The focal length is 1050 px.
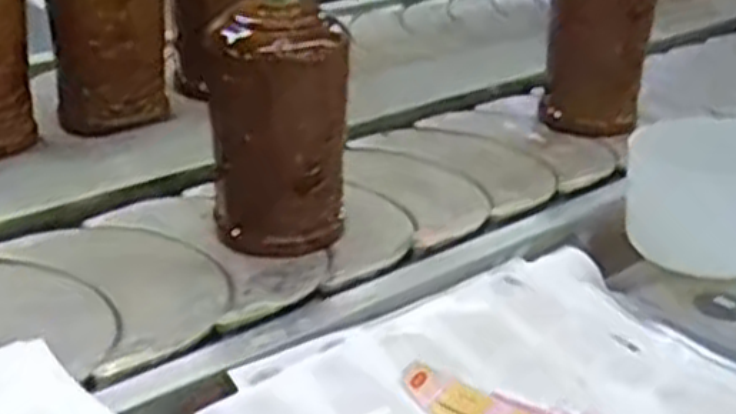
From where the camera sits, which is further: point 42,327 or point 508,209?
point 508,209

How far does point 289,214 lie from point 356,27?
1.730ft

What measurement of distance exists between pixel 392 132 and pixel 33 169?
29.6cm

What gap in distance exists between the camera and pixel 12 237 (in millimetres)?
721

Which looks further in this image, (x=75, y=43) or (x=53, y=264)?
(x=75, y=43)

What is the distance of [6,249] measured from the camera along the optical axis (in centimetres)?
70.5

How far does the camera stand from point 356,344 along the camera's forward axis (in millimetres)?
614

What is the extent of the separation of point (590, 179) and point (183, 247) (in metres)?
0.316

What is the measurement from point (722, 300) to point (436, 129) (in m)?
0.309

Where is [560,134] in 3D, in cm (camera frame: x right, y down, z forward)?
(17.6, -6.6, 94.7)

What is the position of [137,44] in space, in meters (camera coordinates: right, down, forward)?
(-0.185, -0.131, 0.859)

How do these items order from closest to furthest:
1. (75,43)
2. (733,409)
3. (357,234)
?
1. (733,409)
2. (357,234)
3. (75,43)

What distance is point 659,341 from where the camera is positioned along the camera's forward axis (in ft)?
2.153

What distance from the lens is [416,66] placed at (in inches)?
45.87

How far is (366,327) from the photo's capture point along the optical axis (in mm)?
630

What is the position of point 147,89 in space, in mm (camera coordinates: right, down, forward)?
(-182, -98, 885)

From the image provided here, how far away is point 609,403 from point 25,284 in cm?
36.2

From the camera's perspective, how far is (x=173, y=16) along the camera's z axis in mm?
963

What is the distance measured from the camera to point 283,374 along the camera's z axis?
0.581m

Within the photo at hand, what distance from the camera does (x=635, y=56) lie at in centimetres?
90.7

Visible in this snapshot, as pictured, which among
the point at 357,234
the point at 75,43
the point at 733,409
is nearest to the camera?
the point at 733,409

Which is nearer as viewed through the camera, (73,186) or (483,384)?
(483,384)

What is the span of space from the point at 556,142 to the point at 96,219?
15.75 inches
